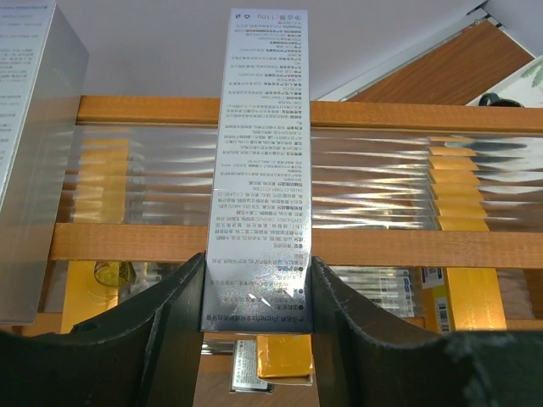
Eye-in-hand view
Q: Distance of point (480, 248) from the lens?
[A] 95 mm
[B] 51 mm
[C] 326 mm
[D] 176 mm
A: D
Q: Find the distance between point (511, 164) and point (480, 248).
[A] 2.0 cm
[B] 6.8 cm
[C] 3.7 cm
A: B
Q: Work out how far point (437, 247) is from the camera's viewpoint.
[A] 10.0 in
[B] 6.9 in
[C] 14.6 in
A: B
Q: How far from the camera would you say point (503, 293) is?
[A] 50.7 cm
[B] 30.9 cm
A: B
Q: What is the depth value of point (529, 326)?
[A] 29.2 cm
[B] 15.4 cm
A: A
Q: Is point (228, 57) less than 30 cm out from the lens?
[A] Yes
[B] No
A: A
